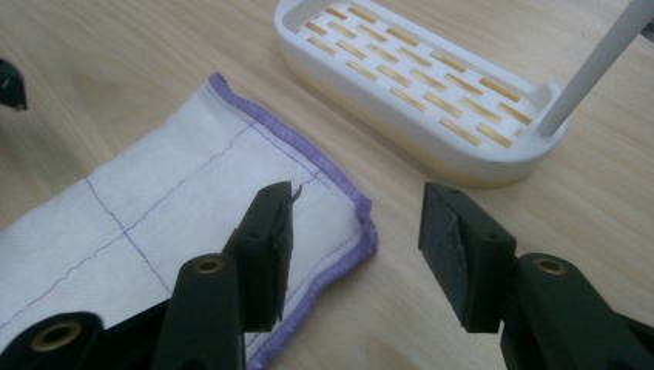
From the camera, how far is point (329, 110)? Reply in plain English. It's roughly 0.192 m from the lens.
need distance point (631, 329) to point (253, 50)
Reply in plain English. Approximately 0.223 m.
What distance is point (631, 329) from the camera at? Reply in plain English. 0.055 m from the camera.
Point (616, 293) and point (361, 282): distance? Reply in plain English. Looks like 0.105 m.
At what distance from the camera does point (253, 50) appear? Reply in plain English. Around 0.220 m.
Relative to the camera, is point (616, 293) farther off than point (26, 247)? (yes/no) no
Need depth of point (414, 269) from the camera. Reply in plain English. About 0.148 m.
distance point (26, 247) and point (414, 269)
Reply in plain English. Looks like 0.191 m.
